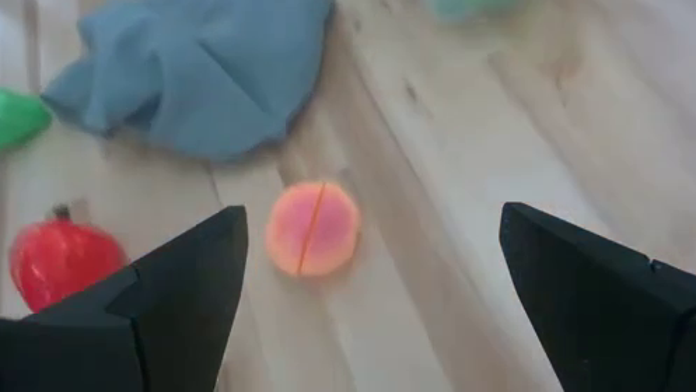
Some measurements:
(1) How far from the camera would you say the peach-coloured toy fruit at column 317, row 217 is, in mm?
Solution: 236
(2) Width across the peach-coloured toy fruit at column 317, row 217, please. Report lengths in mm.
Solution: 49
